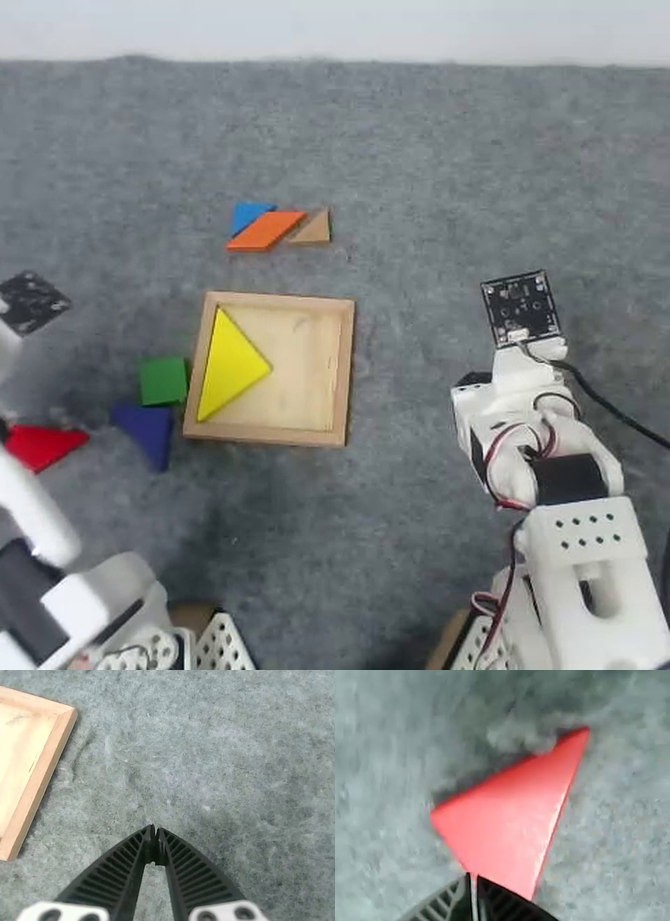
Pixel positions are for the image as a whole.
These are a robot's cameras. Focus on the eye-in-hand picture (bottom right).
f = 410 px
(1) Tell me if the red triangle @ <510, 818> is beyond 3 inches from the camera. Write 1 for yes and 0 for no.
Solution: 1
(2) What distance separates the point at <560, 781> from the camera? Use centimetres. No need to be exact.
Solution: 16 centimetres.
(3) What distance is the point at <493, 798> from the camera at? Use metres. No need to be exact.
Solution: 0.16 metres.
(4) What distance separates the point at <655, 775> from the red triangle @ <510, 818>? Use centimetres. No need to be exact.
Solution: 6 centimetres.
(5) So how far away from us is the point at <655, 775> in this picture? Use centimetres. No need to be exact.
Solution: 15 centimetres.
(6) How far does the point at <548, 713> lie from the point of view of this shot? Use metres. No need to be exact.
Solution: 0.15 metres.
